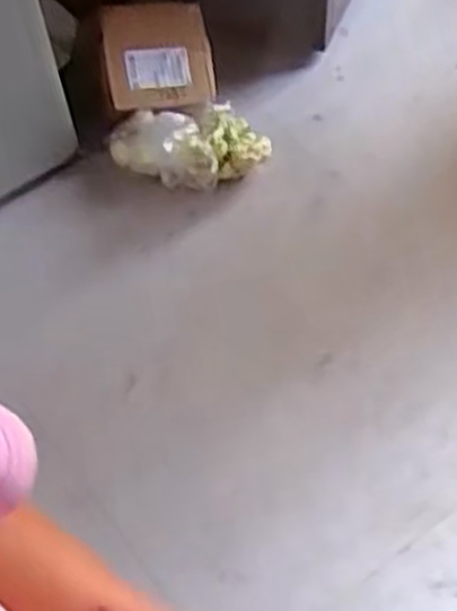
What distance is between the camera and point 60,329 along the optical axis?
1.83 m

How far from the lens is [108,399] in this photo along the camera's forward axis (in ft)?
5.77

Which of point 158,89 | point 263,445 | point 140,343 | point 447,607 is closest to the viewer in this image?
point 447,607

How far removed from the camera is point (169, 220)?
189.0cm

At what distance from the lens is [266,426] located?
1.66m

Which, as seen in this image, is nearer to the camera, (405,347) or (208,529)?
(208,529)

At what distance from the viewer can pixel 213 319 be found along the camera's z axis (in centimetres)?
178.8

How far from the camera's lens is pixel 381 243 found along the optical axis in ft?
6.08

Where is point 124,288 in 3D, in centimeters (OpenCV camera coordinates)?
(-20.9, -3.2, 186.1)

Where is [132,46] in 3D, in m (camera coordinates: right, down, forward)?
(-0.199, -0.545, 1.988)

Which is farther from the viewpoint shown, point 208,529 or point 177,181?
point 177,181

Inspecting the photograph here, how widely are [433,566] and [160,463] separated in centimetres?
52.9

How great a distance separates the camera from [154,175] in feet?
6.33

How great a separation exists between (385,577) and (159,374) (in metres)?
0.60

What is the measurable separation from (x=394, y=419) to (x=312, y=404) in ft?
0.52

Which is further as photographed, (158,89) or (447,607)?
(158,89)

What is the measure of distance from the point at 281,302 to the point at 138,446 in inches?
15.71

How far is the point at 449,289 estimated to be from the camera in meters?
1.77

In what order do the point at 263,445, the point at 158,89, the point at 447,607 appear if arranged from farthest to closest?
the point at 158,89 > the point at 263,445 > the point at 447,607

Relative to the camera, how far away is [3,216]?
6.154 ft

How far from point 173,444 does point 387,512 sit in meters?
0.42

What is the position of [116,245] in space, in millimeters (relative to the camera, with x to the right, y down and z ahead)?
(-228, -120, 1898)

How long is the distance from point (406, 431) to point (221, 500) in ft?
1.16
